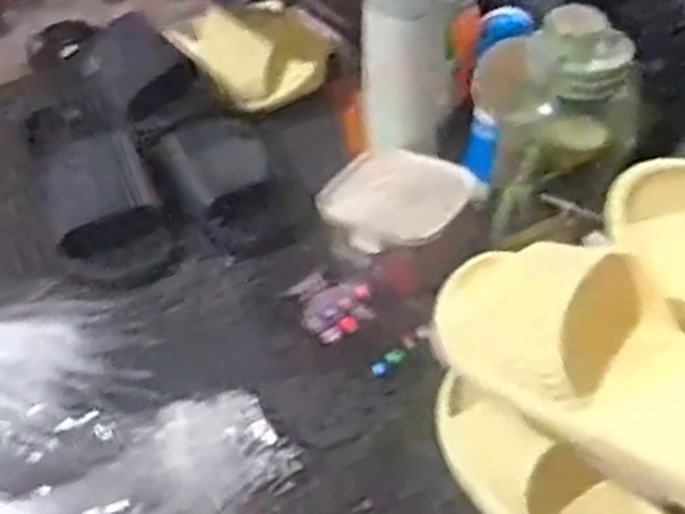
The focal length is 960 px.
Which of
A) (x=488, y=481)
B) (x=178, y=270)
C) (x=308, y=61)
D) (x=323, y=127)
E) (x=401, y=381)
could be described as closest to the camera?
(x=488, y=481)

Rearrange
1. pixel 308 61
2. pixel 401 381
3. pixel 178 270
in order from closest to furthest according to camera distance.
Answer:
pixel 401 381 → pixel 178 270 → pixel 308 61

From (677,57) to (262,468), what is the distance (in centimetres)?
46.4

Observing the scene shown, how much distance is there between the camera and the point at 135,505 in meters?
0.62

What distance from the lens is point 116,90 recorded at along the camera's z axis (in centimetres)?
90.4

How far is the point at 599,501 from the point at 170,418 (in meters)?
0.29

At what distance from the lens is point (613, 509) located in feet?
1.91

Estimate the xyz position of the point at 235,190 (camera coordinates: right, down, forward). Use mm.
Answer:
(-94, -58, 839)

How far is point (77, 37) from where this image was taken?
103.7 centimetres

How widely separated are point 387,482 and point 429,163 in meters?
0.29

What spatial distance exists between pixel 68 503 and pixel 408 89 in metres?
0.43

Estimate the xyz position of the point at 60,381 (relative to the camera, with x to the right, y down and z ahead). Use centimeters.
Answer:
(-21.2, 9.3, 71.8)

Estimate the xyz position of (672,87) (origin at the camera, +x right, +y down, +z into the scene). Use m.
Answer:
(0.270, -0.138, 0.788)

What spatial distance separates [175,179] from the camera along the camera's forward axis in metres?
0.85

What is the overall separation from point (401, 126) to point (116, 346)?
30.5 cm

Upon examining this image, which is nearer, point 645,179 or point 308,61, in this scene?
point 645,179

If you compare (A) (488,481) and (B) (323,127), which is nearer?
(A) (488,481)

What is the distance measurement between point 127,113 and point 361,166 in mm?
238

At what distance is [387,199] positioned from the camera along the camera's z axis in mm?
796

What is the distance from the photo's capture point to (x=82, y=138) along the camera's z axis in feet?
2.94

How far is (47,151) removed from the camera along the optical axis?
0.90 metres

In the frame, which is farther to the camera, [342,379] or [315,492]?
[342,379]

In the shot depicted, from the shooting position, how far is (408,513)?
635 millimetres
